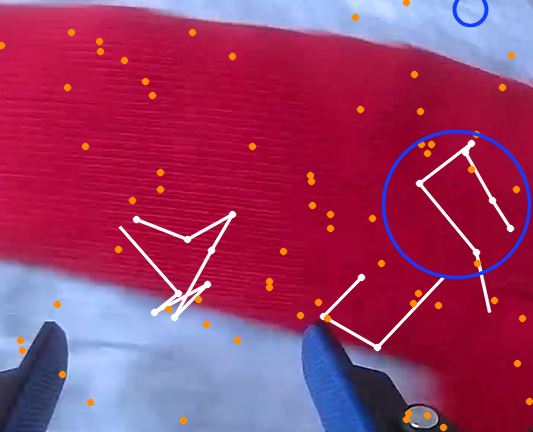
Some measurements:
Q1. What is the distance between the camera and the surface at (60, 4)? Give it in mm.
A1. 178 mm

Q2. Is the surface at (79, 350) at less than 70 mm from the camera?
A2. no

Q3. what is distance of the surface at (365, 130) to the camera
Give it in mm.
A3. 183 mm

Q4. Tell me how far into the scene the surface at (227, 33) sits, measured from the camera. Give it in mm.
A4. 185 mm

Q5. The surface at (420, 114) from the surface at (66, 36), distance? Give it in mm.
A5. 156 mm

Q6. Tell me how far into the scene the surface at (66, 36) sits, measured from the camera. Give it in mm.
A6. 164 mm

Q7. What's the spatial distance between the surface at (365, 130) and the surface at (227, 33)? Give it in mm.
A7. 71 mm

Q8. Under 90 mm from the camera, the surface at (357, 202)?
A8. no

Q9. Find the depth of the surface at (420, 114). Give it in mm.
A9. 195 mm

